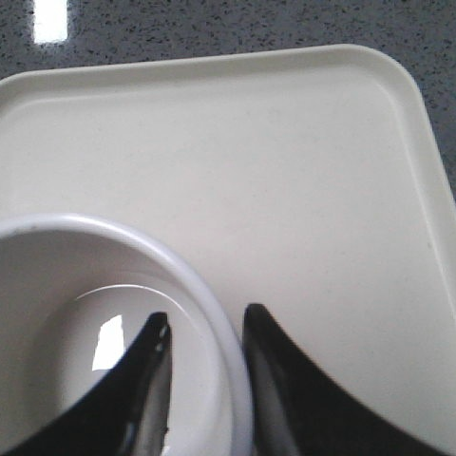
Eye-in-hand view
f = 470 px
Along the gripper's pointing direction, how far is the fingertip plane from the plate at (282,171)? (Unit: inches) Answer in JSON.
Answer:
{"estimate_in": 4.9}
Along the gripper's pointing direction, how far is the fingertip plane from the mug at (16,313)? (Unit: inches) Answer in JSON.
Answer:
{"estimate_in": 1.4}
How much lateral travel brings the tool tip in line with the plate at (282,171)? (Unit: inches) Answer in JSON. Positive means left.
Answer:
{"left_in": -1.4}
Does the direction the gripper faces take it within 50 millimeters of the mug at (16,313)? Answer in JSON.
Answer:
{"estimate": false}
